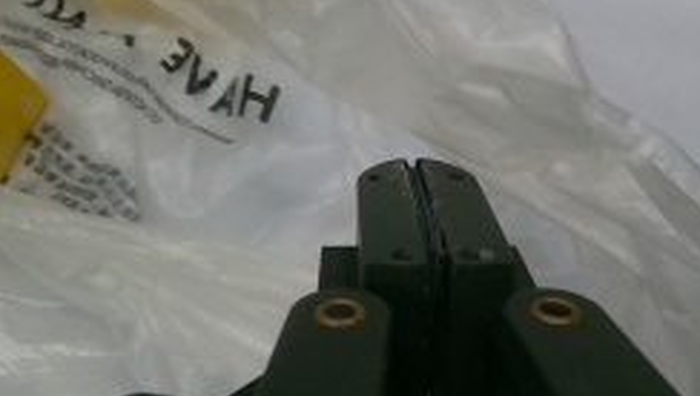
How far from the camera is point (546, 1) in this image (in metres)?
0.186

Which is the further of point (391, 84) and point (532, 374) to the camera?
point (391, 84)

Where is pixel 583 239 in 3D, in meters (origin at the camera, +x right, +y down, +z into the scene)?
(0.061, 0.011, 0.160)

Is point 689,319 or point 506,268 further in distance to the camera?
point 689,319

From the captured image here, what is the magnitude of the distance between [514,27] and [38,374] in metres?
0.167

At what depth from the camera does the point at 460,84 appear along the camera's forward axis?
18.3 centimetres

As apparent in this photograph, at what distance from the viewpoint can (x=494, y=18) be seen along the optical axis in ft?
0.611

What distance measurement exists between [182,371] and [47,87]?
109 millimetres

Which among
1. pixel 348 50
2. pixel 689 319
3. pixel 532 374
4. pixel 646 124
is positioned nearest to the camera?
pixel 532 374

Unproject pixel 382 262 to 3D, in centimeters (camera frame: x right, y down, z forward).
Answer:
(0.4, 0.8, 8.2)

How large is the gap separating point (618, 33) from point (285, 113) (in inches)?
4.13

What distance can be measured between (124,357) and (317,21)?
0.115 metres

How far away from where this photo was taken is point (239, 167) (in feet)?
0.619

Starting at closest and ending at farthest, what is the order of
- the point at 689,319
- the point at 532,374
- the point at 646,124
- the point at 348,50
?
the point at 532,374 → the point at 689,319 → the point at 646,124 → the point at 348,50

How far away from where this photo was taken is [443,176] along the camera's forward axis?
0.379 feet

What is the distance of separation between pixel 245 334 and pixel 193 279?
2.3cm

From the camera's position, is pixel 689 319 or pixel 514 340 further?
pixel 689 319

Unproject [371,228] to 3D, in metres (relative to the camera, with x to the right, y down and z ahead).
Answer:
(0.003, 0.004, 0.091)

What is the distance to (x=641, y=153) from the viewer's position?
6.48 inches

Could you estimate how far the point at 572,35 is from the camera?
189 millimetres

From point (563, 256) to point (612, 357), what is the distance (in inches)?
3.86

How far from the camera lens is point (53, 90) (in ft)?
0.682

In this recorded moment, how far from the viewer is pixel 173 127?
0.640 ft
